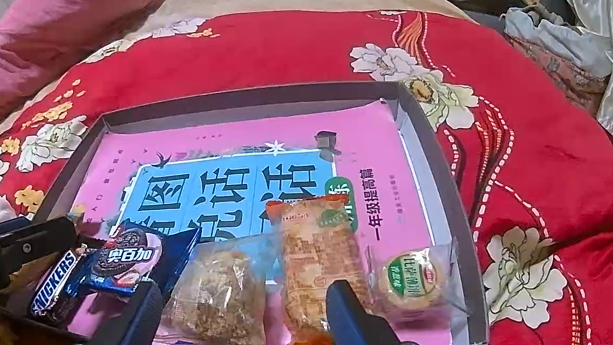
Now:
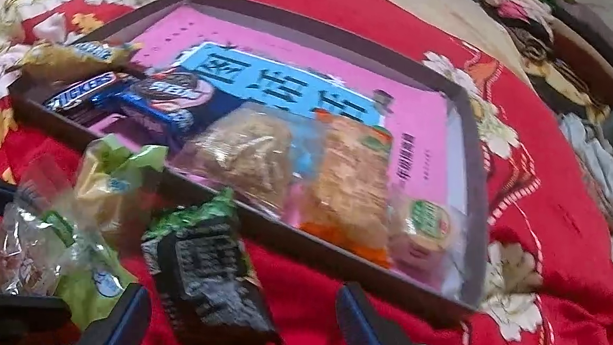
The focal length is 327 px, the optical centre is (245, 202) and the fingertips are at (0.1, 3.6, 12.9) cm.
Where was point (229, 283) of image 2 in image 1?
out of view
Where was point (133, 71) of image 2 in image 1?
[87, 239]
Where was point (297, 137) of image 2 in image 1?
[255, 256]
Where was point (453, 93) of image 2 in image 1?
[392, 92]
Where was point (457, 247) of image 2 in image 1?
[449, 287]
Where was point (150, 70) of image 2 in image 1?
[103, 228]
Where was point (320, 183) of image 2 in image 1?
[291, 301]
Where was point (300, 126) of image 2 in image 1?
[254, 242]
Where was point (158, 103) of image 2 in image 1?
[121, 277]
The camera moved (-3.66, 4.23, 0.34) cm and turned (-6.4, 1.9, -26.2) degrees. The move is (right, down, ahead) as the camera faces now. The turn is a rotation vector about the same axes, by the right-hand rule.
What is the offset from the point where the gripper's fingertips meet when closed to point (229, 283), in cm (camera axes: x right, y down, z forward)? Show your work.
Match in image 1: out of view, so can't triangulate
Depth by eye: about 11.5 cm
Right of the camera = (x - centre x) * depth / focal length = (229 - 245) * 11.5 / 327 = -0.6 cm
Down from the camera = (y - centre y) * depth / focal length = (283 - 202) * 11.5 / 327 = 2.8 cm
Offset = (right, down, depth) - fingertips = (-0.6, 2.8, 11.5) - (0.1, 3.6, 12.9) = (-0.7, -0.8, -1.4) cm
Between the fingers? maybe
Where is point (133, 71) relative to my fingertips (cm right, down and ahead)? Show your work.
Match in image 1: (87, 239)
Lens distortion: too large to triangulate
Depth by eye: about 21.0 cm
Right of the camera: about -8.1 cm
Down from the camera: about -9.4 cm
Offset = (right, down, depth) - fingertips = (-8.1, -9.4, 21.0) - (0.1, 3.6, 12.9) = (-8.2, -13.0, 8.1) cm
Between the fingers? no
